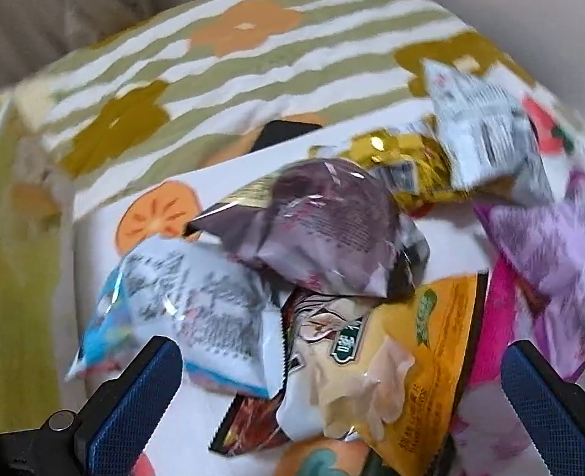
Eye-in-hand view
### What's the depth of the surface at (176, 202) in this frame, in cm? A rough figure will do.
Roughly 31 cm from the viewpoint.

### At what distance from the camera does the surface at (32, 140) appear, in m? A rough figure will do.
That's 0.26 m.

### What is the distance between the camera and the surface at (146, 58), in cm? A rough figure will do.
It's roughly 83 cm from the lens.

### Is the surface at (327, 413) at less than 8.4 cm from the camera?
no

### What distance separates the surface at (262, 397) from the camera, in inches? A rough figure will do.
6 in, roughly.

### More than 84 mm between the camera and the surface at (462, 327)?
yes

